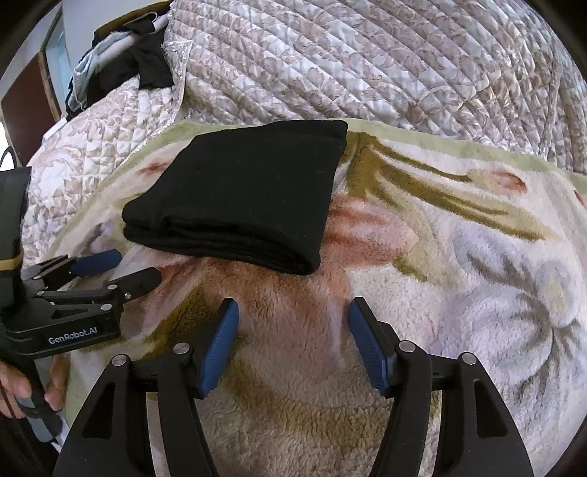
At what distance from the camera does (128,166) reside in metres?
0.300

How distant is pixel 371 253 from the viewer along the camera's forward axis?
140mm

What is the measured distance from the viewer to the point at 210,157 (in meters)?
0.215

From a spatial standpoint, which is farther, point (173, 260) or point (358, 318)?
point (173, 260)

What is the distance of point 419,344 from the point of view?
0.311 ft

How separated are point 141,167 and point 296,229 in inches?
12.97

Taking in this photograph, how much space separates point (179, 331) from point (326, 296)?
3.44 inches

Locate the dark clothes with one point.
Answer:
[121,69]

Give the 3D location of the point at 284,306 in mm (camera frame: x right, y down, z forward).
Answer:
(-4, 33, 121)

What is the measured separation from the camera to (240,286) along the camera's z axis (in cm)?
13.1

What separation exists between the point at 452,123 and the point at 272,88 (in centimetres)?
32.2

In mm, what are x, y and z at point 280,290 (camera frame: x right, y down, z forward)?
(-7, 25, 128)

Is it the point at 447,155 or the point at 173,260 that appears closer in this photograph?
the point at 173,260

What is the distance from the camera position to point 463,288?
10.6 cm

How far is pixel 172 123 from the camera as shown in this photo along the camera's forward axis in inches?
15.26

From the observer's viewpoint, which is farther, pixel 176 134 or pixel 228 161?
pixel 176 134

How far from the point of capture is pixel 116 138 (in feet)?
0.967

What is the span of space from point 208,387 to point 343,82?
0.412 meters
